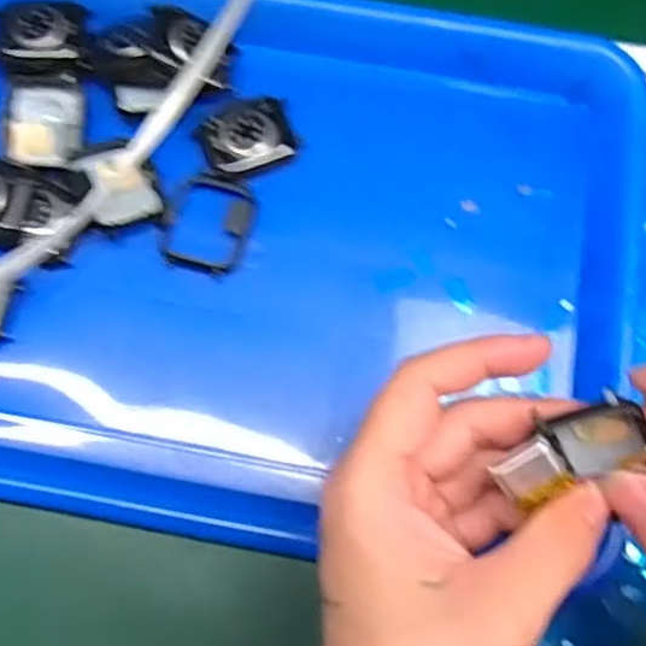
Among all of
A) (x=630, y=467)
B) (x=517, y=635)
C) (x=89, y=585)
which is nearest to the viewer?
(x=517, y=635)

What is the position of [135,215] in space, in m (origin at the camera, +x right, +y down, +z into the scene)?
(-0.085, -0.049, 0.359)

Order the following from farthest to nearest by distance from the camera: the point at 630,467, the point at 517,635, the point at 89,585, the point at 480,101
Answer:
the point at 480,101, the point at 89,585, the point at 630,467, the point at 517,635

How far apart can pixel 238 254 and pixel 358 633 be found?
18.4cm

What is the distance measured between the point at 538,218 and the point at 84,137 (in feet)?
0.70

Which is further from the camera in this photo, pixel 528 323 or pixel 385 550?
pixel 528 323

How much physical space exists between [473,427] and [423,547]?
0.157 ft

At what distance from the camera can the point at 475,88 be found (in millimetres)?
380

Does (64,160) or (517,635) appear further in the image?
(64,160)

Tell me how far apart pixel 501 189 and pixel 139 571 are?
23.6 cm

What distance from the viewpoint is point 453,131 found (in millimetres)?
380

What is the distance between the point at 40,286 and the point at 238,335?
3.57 inches

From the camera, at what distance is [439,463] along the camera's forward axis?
27.1 cm

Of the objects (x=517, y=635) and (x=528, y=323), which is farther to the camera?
(x=528, y=323)

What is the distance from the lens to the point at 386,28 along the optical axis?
0.38m

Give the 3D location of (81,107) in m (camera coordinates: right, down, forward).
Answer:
(-0.113, -0.101, 0.369)

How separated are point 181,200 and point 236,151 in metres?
0.04

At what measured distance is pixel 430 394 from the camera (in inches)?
9.96

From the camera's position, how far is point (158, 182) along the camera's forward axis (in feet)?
1.22

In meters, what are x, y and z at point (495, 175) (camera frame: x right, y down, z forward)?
(0.081, -0.070, 0.380)

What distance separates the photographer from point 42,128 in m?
0.37

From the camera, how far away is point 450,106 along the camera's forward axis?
38.1 cm

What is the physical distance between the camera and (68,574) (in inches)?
13.58
